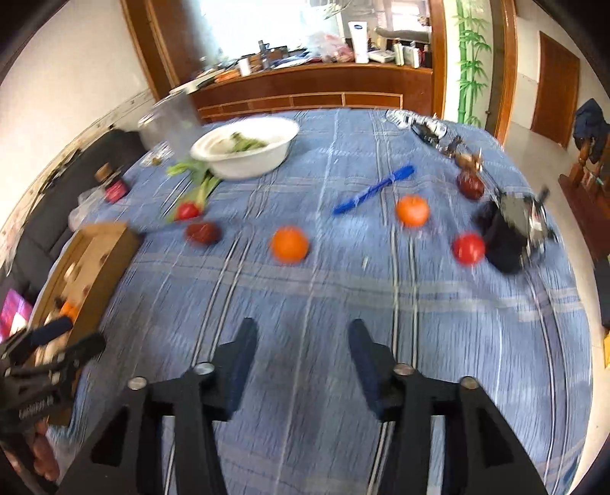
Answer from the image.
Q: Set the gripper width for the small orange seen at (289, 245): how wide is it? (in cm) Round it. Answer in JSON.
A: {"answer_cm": 3}
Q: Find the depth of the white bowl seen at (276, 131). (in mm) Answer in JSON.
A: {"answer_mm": 314}
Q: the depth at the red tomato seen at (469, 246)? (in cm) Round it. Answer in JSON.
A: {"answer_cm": 16}
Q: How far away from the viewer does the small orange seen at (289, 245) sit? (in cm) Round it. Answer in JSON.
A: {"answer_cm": 19}
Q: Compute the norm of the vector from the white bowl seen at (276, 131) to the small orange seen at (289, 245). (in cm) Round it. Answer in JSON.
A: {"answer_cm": 22}
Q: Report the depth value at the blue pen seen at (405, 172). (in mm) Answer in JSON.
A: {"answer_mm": 256}
